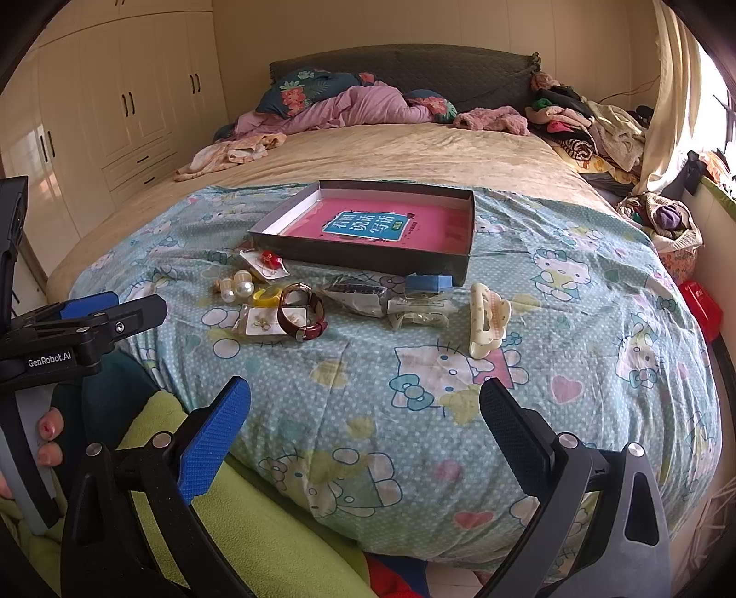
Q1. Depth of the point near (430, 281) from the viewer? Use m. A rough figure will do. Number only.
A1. 0.27

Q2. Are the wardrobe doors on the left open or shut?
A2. The wardrobe doors are shut.

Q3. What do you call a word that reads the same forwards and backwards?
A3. A word that reads the same in both directions is called a palindrome.

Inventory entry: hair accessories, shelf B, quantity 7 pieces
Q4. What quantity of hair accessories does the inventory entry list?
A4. 7 pieces

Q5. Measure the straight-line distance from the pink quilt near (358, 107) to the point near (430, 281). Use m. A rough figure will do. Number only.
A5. 1.50

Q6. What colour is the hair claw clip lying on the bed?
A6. Cream or off-white

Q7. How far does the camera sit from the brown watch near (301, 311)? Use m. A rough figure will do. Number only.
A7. 0.30

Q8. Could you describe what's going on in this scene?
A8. A bedroom is seen from a gripper held over a large bed covered partly by a light blue cartoon-cat sheet. On the sheet are a shallow open box and a scatter of small items, including a watch, a hair claw clip and some little packets. Rumpled bedding and piles of clothes lie toward the back, with pale wardrobes on the left and a curtained window on the right.

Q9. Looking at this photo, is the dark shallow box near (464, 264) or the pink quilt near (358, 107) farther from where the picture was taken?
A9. pink quilt

